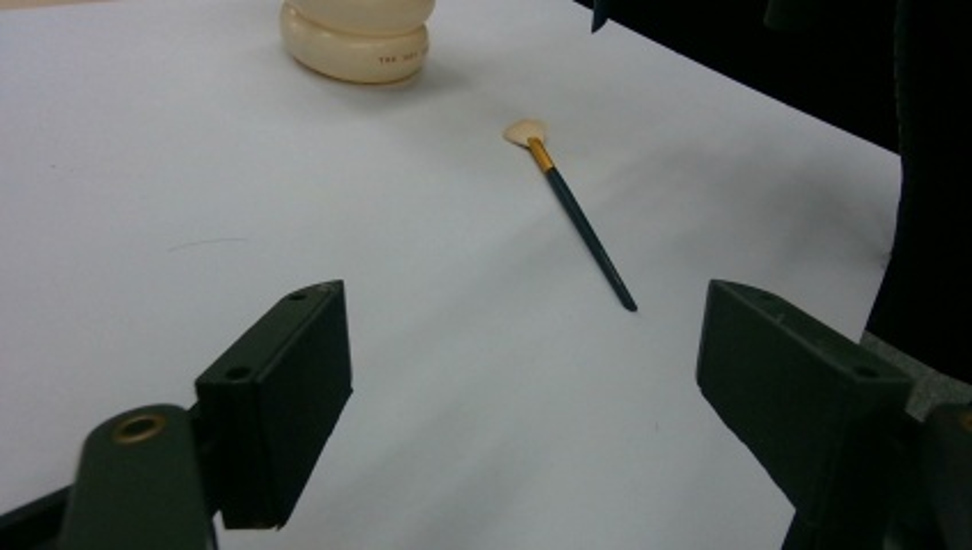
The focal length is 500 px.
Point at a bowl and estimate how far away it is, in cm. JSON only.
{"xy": [356, 44], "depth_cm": 31.1}
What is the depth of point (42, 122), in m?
0.24
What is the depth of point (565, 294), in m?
0.24
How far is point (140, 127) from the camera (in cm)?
25.7
